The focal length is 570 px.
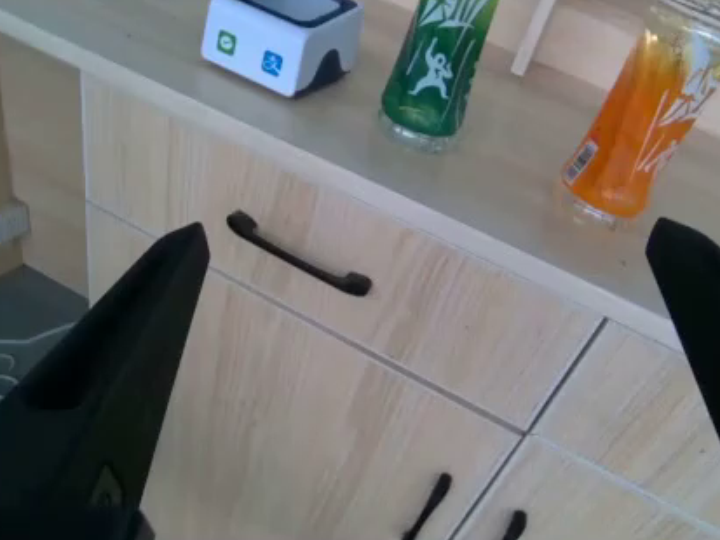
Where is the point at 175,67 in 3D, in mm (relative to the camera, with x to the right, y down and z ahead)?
(-143, -159, 447)

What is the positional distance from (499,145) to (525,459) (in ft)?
0.857

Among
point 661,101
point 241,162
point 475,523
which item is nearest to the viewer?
point 661,101

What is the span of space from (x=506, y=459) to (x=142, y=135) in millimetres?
400

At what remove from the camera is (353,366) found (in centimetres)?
49.2

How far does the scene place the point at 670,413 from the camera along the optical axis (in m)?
0.380

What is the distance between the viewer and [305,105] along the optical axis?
1.448 feet

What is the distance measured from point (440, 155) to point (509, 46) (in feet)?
1.154

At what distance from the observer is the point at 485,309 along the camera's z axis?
39.2 cm

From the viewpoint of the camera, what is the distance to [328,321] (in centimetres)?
47.3

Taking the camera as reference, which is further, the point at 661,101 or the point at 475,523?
the point at 475,523

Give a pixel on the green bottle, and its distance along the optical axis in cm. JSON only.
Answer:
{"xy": [443, 37], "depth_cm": 37.8}

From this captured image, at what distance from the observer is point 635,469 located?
42.2 centimetres

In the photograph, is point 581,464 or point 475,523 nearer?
point 581,464

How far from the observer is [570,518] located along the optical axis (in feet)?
1.586

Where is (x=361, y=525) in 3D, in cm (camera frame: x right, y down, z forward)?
(0.3, 29.2, 65.0)

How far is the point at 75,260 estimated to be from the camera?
1405mm

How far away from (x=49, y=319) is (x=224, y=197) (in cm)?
114.3
